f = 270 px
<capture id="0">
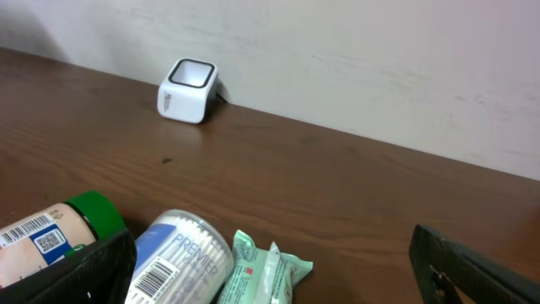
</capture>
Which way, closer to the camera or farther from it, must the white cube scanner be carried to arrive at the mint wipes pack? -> closer
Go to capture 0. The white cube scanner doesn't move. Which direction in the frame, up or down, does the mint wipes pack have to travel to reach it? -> up
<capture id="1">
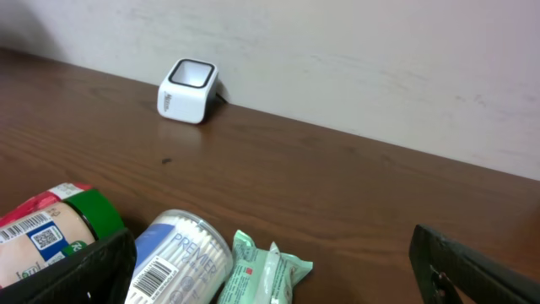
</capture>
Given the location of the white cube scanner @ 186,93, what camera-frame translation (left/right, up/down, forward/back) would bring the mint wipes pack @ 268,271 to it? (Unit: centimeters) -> left: 14.5 centimetres, up: 20.8 centimetres, forward: 24.8 centimetres
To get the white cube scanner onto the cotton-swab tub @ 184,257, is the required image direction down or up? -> down
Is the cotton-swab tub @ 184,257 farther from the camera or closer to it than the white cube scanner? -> closer
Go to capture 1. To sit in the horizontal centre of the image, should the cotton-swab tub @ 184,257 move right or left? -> right
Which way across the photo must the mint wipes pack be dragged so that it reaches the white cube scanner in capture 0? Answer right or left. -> left
